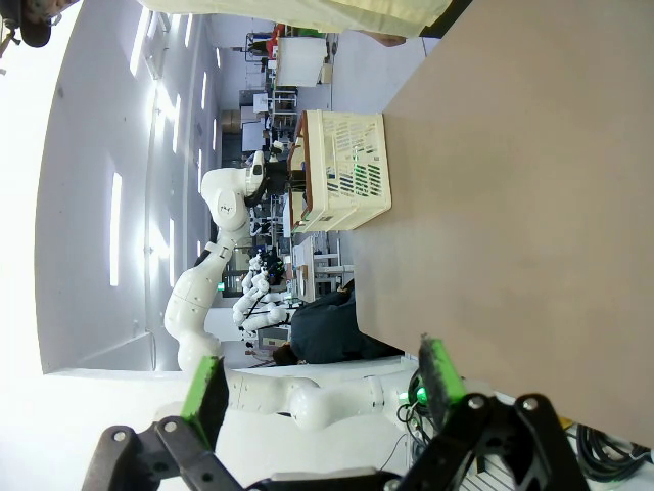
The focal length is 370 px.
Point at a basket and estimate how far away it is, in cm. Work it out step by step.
Position in the image: (348, 186)
Edges: (306, 171), (388, 175)
Span in pixels = sqrt((388 - 306)**2 + (175 - 171)**2) = 82 px
Actual span ~ 20.1 cm
Distance from the camera = focal length * actual span / span in pixels = 370 * 20.1 / 82 = 90.7 cm
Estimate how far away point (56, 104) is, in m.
1.91
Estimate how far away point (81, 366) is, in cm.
220.6
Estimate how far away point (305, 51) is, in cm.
455.1
